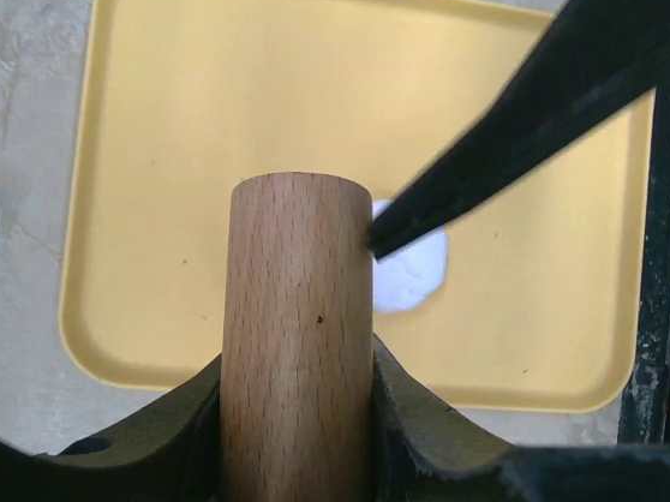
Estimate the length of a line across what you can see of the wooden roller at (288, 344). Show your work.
Physical size: about 2.7 cm
Endpoints: (223, 344), (370, 344)
Size in the image = 370 - 223 = 147 px
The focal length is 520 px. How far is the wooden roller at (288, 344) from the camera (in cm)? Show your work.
Depth = focal length * physical size / size in the image = 520 * 2.7 / 147 = 9.6 cm
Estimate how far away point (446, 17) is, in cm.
29.1
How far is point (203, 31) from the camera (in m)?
0.270
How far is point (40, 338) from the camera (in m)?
0.256
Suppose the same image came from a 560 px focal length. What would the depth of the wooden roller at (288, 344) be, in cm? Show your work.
Depth = focal length * physical size / size in the image = 560 * 2.7 / 147 = 10.3 cm
